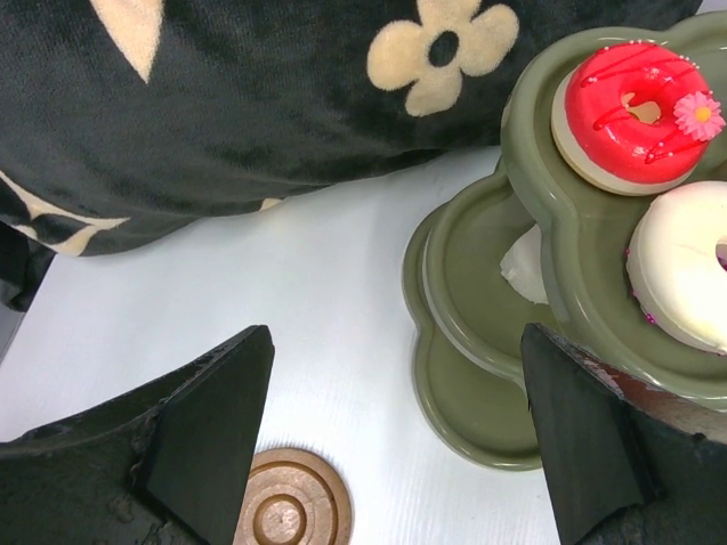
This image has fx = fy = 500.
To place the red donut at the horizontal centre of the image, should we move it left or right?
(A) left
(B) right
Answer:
A
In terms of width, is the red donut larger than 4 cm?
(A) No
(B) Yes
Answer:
B
